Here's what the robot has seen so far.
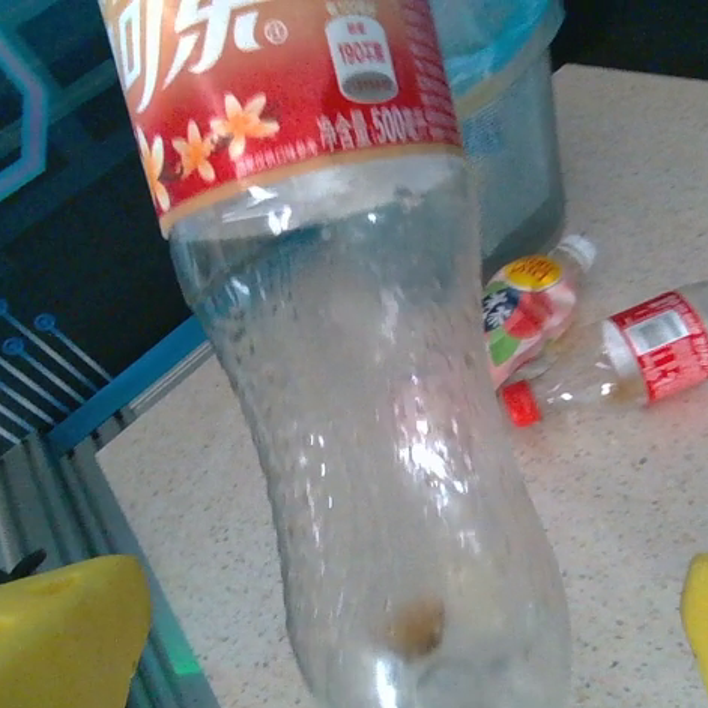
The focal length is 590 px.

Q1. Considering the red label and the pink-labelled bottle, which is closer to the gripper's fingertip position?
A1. the red label

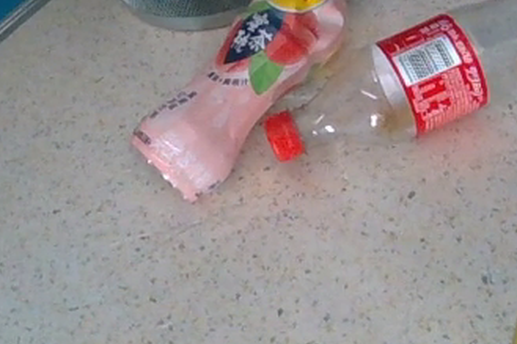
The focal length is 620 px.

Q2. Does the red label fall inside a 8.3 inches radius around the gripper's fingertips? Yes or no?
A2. no

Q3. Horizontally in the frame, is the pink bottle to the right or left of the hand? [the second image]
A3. right

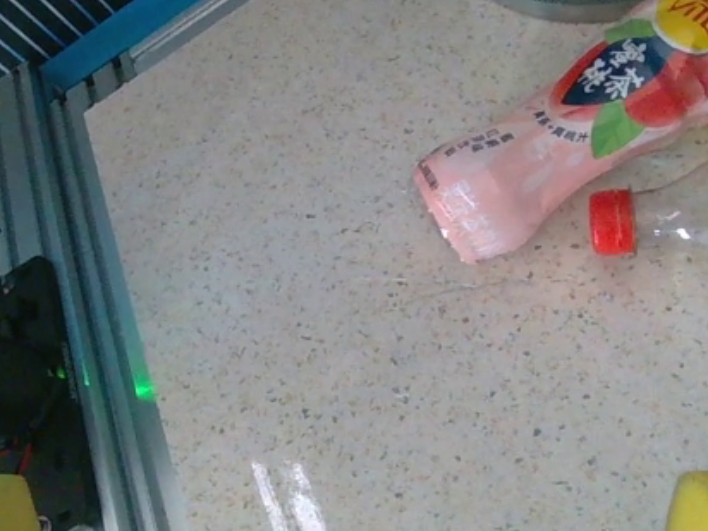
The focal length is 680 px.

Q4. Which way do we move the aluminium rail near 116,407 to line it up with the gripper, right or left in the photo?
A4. right

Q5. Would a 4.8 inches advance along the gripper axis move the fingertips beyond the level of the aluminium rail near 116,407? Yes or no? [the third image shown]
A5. no

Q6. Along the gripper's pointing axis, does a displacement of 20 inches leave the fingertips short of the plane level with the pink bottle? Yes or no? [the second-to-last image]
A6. no

